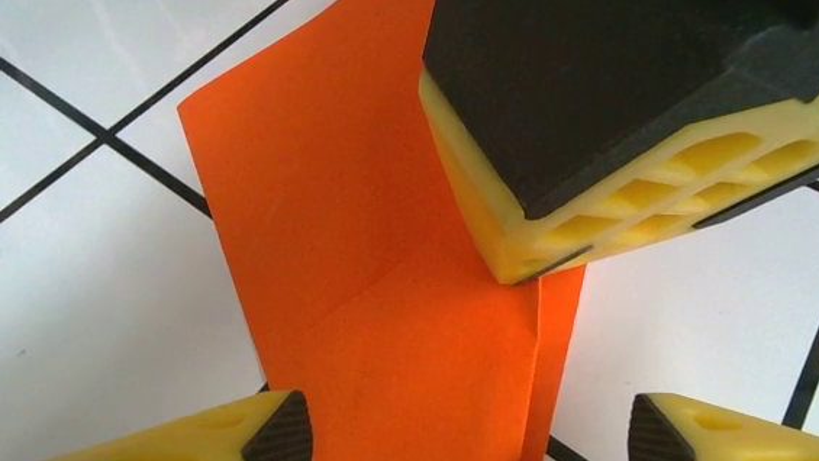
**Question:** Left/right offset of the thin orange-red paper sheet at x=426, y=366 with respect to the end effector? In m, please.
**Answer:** Left 0.010 m

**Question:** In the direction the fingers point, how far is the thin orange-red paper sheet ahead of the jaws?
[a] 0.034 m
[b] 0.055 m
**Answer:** [a] 0.034 m

